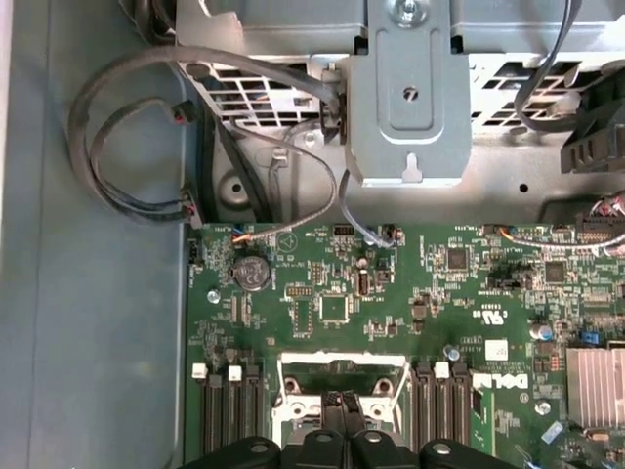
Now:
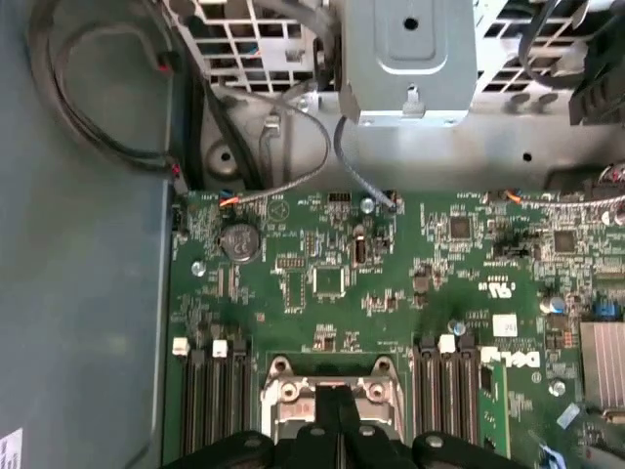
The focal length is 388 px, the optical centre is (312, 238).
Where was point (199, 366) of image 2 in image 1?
[216, 388]
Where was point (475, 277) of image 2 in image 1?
[469, 305]
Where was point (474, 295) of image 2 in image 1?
[468, 322]
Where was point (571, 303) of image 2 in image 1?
[559, 329]
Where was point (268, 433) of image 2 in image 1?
[277, 443]
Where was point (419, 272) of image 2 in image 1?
[418, 300]
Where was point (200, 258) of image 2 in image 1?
[215, 287]
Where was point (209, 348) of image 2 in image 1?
[225, 372]
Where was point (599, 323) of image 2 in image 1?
[583, 350]
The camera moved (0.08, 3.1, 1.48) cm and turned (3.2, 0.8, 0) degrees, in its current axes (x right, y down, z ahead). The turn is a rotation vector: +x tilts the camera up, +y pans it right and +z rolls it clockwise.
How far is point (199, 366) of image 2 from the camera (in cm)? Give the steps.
Match in image 1: (216, 388)
Lens distortion: small
Corrected for the turn = (216, 388) rotated by (-3.2, -0.8, 0) degrees = (208, 414)
Parallax in y = 414 - 366 = 48 px
Pixels from centre = 414 - 238 = 176 px
Depth = (focal length × move down - pixels from centre × move ahead) / parallax = (388 × 3.1 - 176 × 1.48) / 48 = (1202.8 - 260.48) / 48 = 942.32 / 48 = 19.6 cm
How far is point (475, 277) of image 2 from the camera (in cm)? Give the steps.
Match in image 1: (469, 305)
Lens distortion: small
Corrected for the turn = (469, 305) rotated by (-3.2, -0.8, 0) degrees = (464, 327)
Parallax in y = 327 - 277 = 50 px
Pixels from centre = 327 - 238 = 89 px
Depth = (focal length × move down - pixels from centre × move ahead) / parallax = (388 × 3.1 - 89 × 1.48) / 50 = (1202.8 - 131.72) / 50 = 1071.08 / 50 = 21.4 cm
